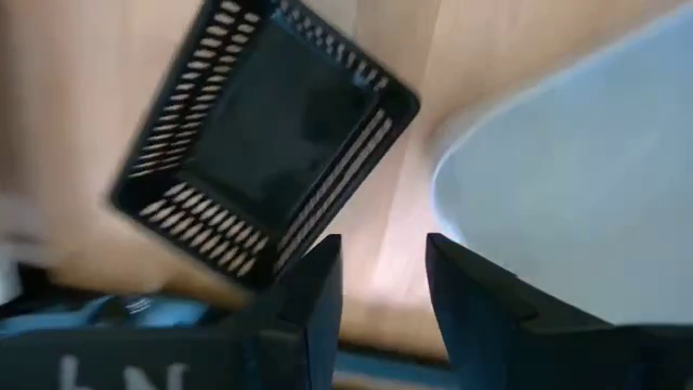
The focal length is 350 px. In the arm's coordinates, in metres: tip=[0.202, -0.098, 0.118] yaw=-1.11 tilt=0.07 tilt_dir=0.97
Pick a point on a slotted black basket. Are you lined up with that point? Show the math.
Slotted black basket: pixel (283, 113)
Where the gripper would land: (370, 164)
Error right in the image ≈ -0.056 m
Error up in the image ≈ 0.033 m
Image right, in the arm's axes = (cos(yaw), sin(yaw)) = (cos(-1.11), sin(-1.11)) = (0.445, -0.896)
Image up, in the arm's axes = (-sin(yaw), cos(yaw)) = (0.896, 0.445)
Move = error right × image right + error up × image up = -0.056 × (0.445, -0.896) + 0.033 × (0.896, 0.445) = (0.005, 0.065) m
Target = tip + move = (0.202, -0.098) + (0.005, 0.065) = (0.207, -0.033) m
Length of the move = √(0.005² + 0.065²) = 0.065 m
Lined up (within 0.02 m)? 0.065 ≥ 0.02, so no
